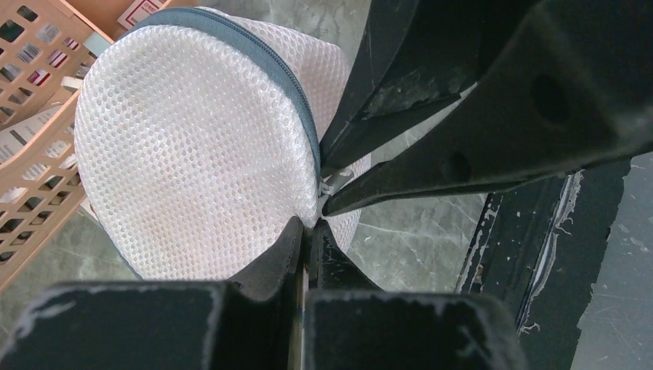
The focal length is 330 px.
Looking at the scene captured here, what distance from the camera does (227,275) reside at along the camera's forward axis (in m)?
0.173

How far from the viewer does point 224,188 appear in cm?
16.2

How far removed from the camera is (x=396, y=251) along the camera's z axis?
295mm

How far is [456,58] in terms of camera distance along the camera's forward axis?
97 mm

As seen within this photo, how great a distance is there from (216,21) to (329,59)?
2.21 inches

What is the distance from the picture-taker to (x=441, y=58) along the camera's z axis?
0.309 ft

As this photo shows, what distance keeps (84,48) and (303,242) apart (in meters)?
0.288

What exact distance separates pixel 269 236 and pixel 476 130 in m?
0.111

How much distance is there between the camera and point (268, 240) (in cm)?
15.9

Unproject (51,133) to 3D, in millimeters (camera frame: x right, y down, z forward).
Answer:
(-176, -34, 210)

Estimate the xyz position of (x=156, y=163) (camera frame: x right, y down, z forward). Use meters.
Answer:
(-0.086, -0.012, 0.169)

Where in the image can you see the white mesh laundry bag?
[192, 139]

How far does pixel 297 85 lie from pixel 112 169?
0.386 ft

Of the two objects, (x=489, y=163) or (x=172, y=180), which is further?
(x=172, y=180)

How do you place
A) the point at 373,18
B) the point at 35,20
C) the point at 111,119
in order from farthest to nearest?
the point at 35,20
the point at 111,119
the point at 373,18

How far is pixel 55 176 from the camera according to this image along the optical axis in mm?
244

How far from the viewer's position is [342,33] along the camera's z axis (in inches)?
12.10

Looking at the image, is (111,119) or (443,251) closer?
(111,119)
